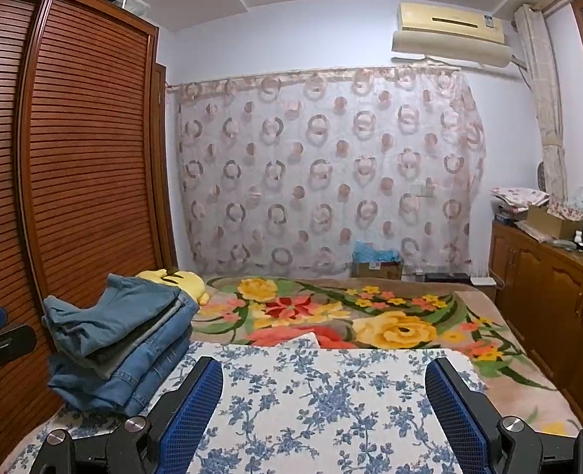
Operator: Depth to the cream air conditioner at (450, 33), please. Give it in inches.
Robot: approximately 64.0 in
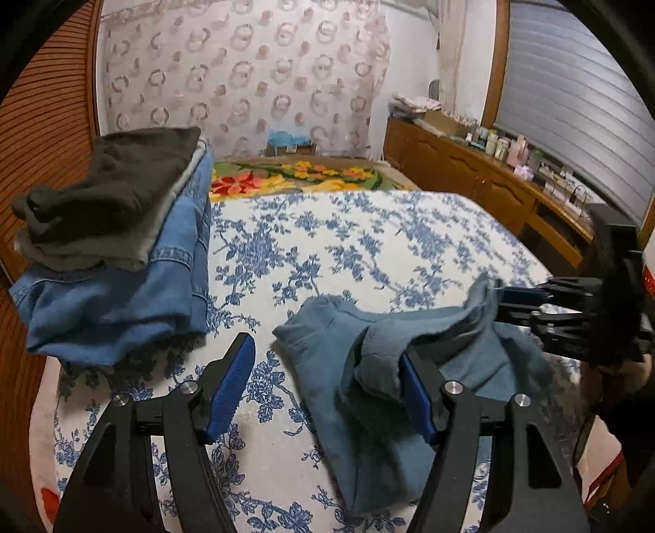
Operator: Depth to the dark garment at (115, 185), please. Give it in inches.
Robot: approximately 4.3 in
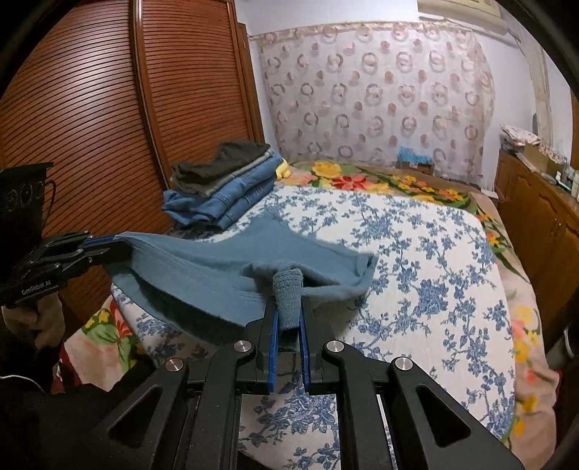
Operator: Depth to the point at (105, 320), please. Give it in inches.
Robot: approximately 22.2 in
